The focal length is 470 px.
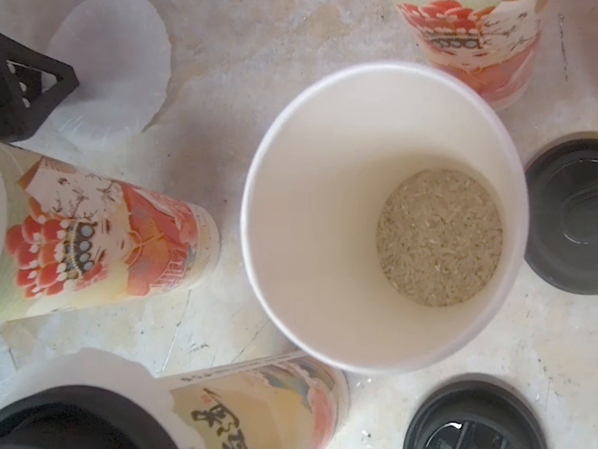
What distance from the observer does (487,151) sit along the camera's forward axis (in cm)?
14.2

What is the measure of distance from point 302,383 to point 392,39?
22.1 cm

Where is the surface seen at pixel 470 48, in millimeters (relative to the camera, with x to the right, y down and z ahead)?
(75, -72, 192)

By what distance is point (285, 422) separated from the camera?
0.231 m

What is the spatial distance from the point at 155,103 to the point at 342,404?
0.251m

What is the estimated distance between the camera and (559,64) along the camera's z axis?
0.272 m

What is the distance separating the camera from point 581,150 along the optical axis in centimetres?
24.8

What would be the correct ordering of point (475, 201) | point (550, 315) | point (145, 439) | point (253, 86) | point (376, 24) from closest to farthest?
1. point (145, 439)
2. point (475, 201)
3. point (550, 315)
4. point (376, 24)
5. point (253, 86)

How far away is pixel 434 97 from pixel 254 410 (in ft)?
0.485

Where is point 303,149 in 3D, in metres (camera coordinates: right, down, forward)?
(0.003, -0.025, 0.170)

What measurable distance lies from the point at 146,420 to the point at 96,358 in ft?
0.104

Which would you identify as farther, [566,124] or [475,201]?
[566,124]

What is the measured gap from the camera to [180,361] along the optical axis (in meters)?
0.370

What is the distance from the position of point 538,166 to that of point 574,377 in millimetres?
123

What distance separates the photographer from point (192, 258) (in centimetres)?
33.9

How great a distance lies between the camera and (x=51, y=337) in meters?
0.419

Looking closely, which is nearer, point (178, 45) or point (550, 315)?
point (550, 315)

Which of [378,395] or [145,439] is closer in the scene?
[145,439]

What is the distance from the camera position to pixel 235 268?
0.359 meters

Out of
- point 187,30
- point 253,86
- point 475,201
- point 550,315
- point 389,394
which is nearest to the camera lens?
point 475,201

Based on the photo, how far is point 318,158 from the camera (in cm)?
17.9

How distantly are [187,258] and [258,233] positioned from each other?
0.601ft

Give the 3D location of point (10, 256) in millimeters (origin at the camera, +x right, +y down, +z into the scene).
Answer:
(-111, 12, 228)
